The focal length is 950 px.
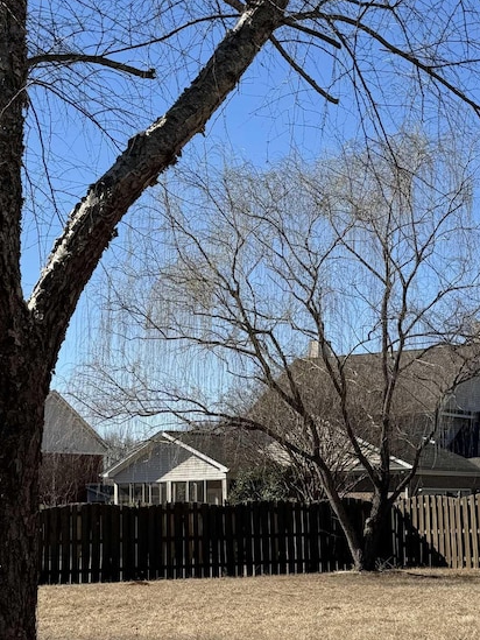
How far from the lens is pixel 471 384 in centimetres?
2664

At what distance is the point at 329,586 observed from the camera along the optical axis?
15.2 meters

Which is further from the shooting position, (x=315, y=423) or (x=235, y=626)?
(x=315, y=423)

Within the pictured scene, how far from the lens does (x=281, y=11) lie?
4.01 metres

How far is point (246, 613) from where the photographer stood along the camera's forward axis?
1157 cm

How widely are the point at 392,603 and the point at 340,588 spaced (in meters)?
2.47

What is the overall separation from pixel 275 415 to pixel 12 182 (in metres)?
16.4

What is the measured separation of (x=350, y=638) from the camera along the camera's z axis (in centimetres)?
919

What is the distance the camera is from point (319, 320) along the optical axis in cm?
1686

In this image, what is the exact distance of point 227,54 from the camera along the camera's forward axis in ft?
12.9

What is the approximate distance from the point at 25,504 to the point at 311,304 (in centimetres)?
1361

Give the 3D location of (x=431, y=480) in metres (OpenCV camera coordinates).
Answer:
(5.93, 4.99, 29.48)

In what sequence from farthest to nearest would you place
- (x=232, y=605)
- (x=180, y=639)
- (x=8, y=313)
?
(x=232, y=605) > (x=180, y=639) > (x=8, y=313)

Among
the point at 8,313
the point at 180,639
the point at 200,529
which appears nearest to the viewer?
the point at 8,313

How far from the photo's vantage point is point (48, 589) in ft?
50.7

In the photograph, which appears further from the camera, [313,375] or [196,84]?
[313,375]

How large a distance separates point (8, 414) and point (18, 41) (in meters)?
1.70

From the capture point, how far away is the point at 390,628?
32.3ft

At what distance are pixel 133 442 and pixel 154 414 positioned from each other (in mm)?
9719

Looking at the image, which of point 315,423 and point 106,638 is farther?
point 315,423

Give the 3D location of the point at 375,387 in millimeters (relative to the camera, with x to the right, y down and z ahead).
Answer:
(2707, 1356, 19069)

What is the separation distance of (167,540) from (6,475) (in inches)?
574

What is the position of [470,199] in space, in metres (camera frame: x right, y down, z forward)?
(3.78, -1.96, 15.99)
